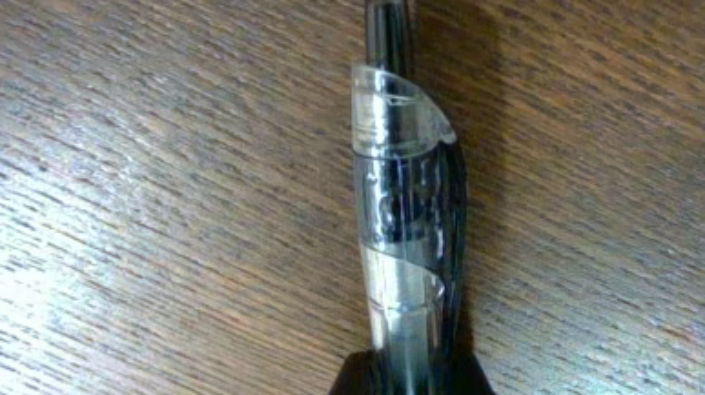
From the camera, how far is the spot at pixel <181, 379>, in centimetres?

11.1

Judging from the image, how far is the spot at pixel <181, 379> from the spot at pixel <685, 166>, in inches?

3.6

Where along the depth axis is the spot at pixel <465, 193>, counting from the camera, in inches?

3.3

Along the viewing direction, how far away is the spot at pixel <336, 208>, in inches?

3.6

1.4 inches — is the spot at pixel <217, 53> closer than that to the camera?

no

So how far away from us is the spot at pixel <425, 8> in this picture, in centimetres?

7.6

